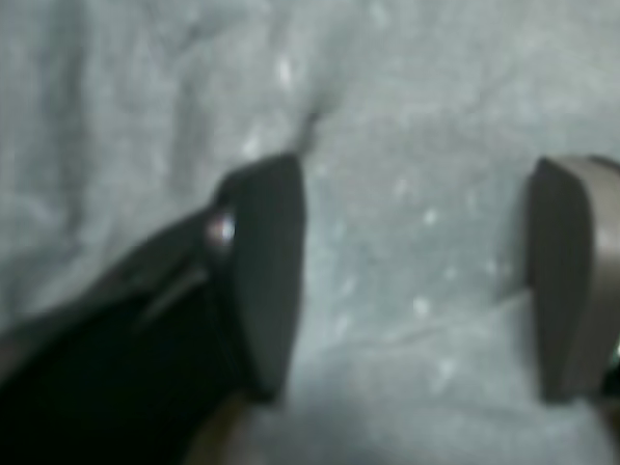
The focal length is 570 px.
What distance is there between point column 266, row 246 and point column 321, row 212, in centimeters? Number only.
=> 1.9
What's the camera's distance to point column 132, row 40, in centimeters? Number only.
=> 12.8
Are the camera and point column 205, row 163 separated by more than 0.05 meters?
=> yes
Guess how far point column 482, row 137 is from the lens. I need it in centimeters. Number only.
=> 11.7
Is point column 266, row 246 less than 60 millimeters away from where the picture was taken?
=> no
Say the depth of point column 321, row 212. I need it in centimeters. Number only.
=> 11.3
